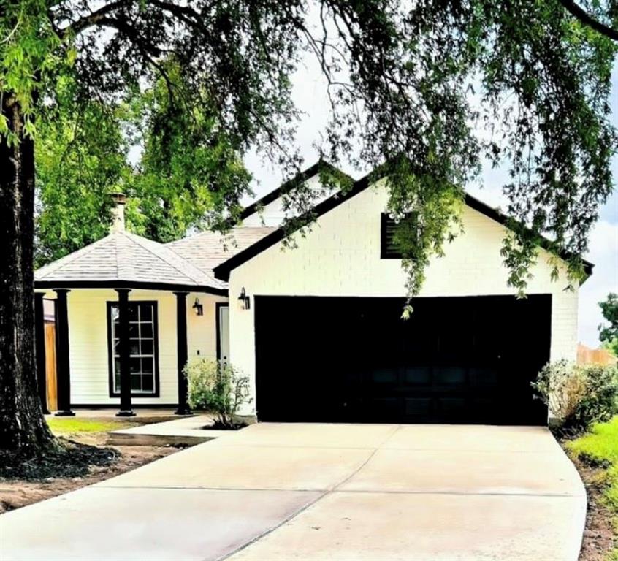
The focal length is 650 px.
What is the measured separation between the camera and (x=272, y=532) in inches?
197

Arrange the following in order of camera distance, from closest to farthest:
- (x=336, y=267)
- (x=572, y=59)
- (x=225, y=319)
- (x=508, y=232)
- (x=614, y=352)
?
(x=572, y=59), (x=508, y=232), (x=336, y=267), (x=225, y=319), (x=614, y=352)

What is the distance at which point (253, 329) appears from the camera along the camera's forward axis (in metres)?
11.7

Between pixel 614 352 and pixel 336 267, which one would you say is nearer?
pixel 336 267

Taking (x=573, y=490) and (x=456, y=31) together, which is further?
(x=456, y=31)

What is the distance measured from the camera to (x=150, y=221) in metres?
24.9

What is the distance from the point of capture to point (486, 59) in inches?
301

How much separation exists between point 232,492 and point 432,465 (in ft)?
8.39

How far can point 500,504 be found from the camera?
19.0 feet

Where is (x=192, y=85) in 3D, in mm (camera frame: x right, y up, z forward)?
(-1818, 3037, 10172)

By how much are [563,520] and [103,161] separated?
953cm

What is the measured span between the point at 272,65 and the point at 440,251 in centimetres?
363

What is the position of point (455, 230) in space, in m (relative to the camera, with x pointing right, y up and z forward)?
(2.50, 0.85, 11.11)

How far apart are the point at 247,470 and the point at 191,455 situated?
131cm

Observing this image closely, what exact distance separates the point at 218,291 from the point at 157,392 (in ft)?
8.36

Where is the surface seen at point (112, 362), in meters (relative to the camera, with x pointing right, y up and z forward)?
(-4.19, -1.75, 13.92)

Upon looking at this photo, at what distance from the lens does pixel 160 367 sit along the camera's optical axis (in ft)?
45.8

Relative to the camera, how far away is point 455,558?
14.4 ft

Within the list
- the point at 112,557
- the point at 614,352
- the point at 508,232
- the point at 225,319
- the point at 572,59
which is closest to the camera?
the point at 112,557

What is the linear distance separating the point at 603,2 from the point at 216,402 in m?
7.98

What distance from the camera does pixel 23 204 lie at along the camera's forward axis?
26.4 feet

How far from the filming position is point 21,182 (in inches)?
316

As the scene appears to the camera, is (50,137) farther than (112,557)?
Yes
